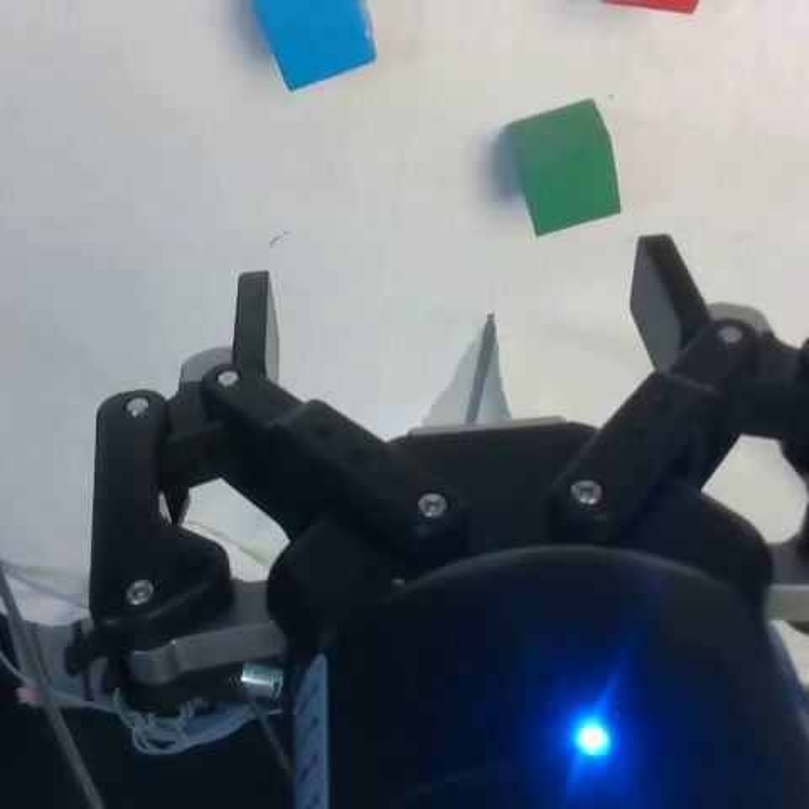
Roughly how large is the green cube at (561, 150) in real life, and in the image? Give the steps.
Physical size: about 6.6 cm
Opposite edges: (551, 112), (582, 222)
Apparent size = sqrt((582 - 551)^2 + (222 - 112)^2) = 114 px
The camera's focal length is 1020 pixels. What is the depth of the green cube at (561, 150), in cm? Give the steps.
Depth = focal length * physical size / apparent size = 1020 * 6.6 / 114 = 59.1 cm
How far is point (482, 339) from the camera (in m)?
0.71
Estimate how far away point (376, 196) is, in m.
0.64
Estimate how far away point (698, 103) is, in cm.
59.9
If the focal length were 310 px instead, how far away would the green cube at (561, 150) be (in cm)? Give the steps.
Depth = focal length * physical size / apparent size = 310 * 6.6 / 114 = 17.9 cm
